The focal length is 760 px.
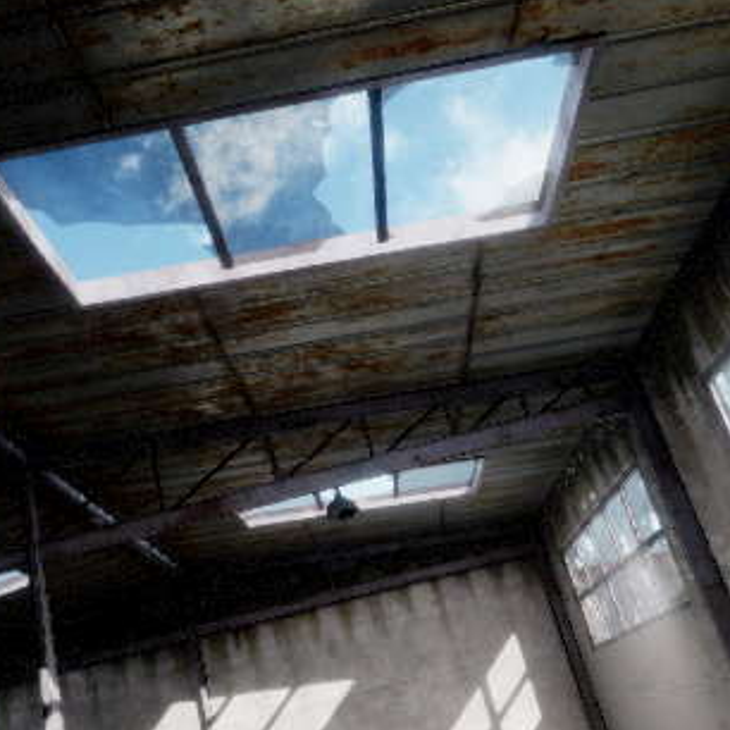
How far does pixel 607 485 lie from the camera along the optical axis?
1189cm

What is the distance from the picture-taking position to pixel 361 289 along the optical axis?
779 centimetres

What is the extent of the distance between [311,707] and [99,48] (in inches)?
553

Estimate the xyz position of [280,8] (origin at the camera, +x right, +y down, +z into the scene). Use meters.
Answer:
(-0.53, -2.10, 4.98)

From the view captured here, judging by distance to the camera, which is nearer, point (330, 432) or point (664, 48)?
point (664, 48)

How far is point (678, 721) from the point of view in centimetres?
1095

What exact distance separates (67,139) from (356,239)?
2729mm

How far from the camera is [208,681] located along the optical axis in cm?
1582

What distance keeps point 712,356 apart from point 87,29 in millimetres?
6391

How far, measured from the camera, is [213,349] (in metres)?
8.33

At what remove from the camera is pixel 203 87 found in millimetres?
5363

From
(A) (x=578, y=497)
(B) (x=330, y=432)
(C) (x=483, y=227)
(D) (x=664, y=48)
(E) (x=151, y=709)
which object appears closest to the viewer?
(D) (x=664, y=48)

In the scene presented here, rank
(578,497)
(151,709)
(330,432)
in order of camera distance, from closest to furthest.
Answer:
(330,432) < (578,497) < (151,709)

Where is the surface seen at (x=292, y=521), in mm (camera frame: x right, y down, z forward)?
(-1410, 3044, 14328)

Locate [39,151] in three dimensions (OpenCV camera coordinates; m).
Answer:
(-2.30, -1.46, 5.52)

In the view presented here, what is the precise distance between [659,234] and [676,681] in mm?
6665

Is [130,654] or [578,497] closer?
[578,497]

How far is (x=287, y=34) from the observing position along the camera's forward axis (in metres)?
5.14

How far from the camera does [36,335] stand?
754 cm

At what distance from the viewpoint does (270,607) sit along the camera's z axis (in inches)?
644

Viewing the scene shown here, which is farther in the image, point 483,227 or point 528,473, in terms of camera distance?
point 528,473

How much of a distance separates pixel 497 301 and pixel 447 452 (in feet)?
7.14

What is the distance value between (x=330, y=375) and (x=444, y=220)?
8.81ft
